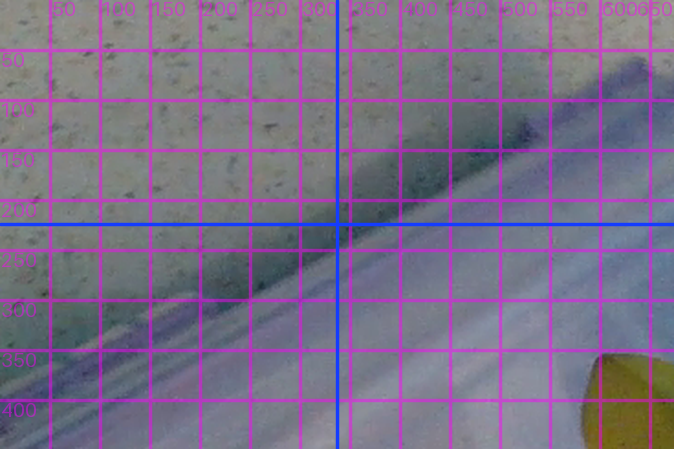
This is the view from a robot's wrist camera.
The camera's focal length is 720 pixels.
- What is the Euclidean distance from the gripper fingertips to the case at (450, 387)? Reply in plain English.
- It measures 16.0 centimetres.
